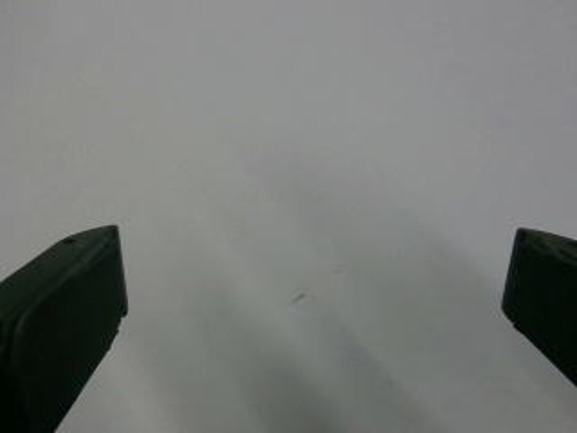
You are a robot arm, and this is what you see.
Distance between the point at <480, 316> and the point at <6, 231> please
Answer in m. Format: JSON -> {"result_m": 0.197}
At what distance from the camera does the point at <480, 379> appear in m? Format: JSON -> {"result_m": 0.134}
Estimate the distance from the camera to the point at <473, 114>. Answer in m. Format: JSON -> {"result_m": 0.193}
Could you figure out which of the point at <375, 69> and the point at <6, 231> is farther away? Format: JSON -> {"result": "point at <375, 69>"}
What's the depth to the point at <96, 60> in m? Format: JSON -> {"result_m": 0.225}
